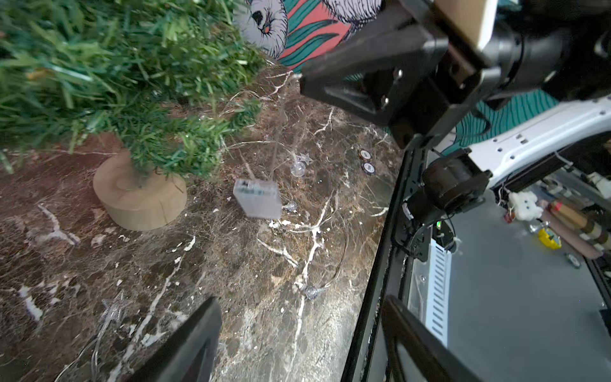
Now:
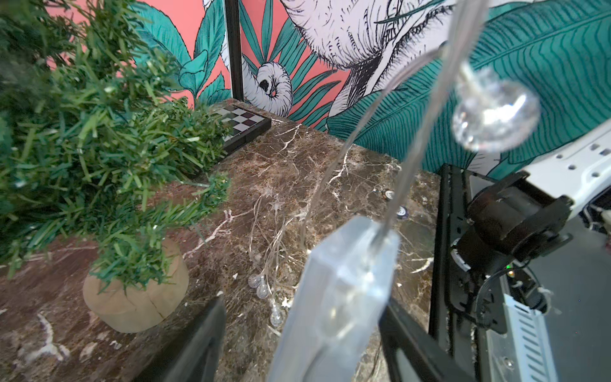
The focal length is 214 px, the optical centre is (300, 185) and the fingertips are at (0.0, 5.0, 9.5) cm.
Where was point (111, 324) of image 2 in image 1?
[118, 222]
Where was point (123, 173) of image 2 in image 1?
[193, 79]
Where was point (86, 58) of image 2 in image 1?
out of view
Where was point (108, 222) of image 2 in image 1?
[140, 124]
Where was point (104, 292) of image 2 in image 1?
[117, 190]
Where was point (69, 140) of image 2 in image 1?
[130, 37]
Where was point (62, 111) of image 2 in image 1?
[130, 7]
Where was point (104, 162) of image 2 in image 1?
[173, 65]
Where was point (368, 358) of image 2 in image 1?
[332, 268]
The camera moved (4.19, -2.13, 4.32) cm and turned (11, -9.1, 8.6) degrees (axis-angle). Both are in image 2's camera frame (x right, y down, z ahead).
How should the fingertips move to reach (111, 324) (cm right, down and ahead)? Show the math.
Match in image 1: (118, 222)
Lens distortion: small
Corrected for the turn = (118, 222) rotated by (-11, 9.1, -8.6) degrees = (171, 283)
Parallax in x = 171 - 111 = 60 px
Pixels from centre = 171 - 300 = -129 px
Depth = (focal length · move right - pixels from centre · move ahead) / parallax = (214 · 4.19 - (-129) · 4.32) / 60 = (896.66 - (-557.28)) / 60 = 1453.94 / 60 = 24.2 cm
Right of the camera ≈ -21.3 cm
Down from the camera ≈ 14.8 cm
From the fingertips = (right, down, depth) - fingertips = (-21.3, 14.8, 24.2) - (0.0, 5.0, 9.5) = (-21.3, 9.8, 14.7) cm
Is that point where the fingertips would close? no
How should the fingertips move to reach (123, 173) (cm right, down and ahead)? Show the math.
Match in image 1: (193, 79)
Lens distortion: small
Corrected for the turn = (193, 79) rotated by (-11, 9.1, -8.6) degrees = (228, 143)
Parallax in x = 228 - 123 = 105 px
Pixels from centre = 228 - 300 = -72 px
Depth = (focal length · move right - pixels from centre · move ahead) / parallax = (214 · 4.19 - (-72) · 4.32) / 105 = (896.66 - (-311.04)) / 105 = 1207.7 / 105 = 11.5 cm
Right of the camera = (x - centre x) · depth / focal length = (123 - 300) · 11.5 / 214 = -9.5 cm
Down from the camera = (y - centre y) · depth / focal length = (173 - 185) · 11.5 / 214 = -0.6 cm
From the fingertips = (right, down, depth) - fingertips = (-9.5, -0.6, 11.5) - (0.0, 5.0, 9.5) = (-9.5, -5.6, 2.0) cm
Is that point where the fingertips would close? no
